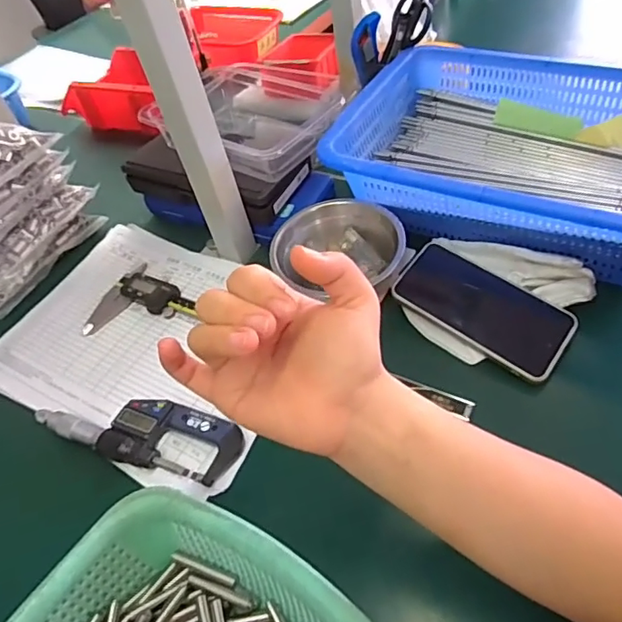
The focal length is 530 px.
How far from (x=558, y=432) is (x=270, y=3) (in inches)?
37.59

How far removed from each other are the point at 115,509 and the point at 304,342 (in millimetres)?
178

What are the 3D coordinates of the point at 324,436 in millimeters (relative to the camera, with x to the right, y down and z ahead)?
(9, 61, 272)

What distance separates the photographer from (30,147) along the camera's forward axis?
1.801ft

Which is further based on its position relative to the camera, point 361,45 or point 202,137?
point 361,45

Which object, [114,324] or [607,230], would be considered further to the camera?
[114,324]

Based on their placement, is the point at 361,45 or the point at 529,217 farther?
the point at 361,45

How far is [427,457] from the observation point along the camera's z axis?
0.910 feet

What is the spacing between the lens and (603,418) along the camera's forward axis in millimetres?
411

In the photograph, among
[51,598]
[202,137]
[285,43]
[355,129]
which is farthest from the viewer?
[285,43]

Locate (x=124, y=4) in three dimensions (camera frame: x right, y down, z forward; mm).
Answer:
(-132, -220, 369)

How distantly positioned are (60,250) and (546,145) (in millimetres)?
560

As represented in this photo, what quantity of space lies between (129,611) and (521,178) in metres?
0.476

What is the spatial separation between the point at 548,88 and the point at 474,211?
0.226 metres

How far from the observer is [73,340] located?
0.555 meters

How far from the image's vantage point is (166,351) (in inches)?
11.31

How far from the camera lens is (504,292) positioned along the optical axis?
0.460 meters

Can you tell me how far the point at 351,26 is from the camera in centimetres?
61.1

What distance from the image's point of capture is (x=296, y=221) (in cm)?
51.5

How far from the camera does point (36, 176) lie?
1.864 ft

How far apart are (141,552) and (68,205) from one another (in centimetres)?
39.6

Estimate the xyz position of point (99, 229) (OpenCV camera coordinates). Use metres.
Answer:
(-0.249, -0.102, 0.650)

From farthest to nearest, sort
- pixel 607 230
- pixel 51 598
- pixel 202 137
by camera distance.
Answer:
pixel 202 137 > pixel 607 230 > pixel 51 598
